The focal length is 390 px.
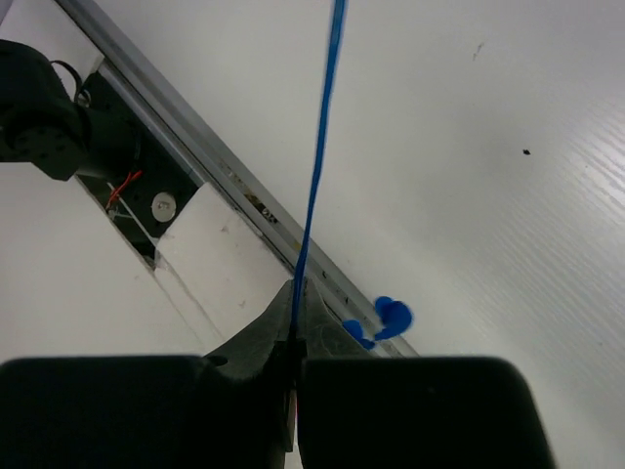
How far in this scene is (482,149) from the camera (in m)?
0.258

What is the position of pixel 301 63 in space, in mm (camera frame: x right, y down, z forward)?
(-11, -142, 314)

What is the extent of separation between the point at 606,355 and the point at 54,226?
1.753 feet

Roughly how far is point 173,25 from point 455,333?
373 mm

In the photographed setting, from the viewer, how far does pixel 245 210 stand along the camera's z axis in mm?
336

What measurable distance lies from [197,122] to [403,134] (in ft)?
0.633

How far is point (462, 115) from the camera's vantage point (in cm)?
26.3

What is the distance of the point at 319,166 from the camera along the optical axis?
0.994ft

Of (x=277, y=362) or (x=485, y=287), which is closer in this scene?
(x=277, y=362)

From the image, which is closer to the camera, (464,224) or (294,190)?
(464,224)

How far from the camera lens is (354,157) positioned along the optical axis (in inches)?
11.62

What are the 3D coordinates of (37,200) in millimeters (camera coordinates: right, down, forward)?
(-334, -44, 461)

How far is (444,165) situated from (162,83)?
28.1cm

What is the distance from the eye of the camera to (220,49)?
347 mm

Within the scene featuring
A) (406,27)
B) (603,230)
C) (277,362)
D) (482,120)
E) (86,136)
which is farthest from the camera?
(86,136)

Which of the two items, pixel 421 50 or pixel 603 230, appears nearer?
pixel 603 230

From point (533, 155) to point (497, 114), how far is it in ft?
0.118

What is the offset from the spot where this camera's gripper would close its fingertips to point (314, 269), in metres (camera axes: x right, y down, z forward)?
(0.006, 0.006, 0.159)

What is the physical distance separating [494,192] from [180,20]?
32.6cm

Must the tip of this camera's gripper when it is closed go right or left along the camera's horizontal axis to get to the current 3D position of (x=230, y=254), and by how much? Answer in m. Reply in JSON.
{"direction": "left", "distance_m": 0.068}

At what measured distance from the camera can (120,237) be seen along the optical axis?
402mm

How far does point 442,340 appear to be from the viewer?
0.879 ft

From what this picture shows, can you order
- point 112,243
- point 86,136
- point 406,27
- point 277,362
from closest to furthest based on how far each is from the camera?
point 277,362 < point 406,27 < point 86,136 < point 112,243

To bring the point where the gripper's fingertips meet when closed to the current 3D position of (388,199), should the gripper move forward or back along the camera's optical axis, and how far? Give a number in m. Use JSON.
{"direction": "forward", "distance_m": 0.136}

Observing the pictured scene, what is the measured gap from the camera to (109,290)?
1.335 ft

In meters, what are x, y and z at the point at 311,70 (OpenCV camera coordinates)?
(-0.003, -0.134, 0.311)

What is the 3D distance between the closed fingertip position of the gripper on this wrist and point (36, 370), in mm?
118
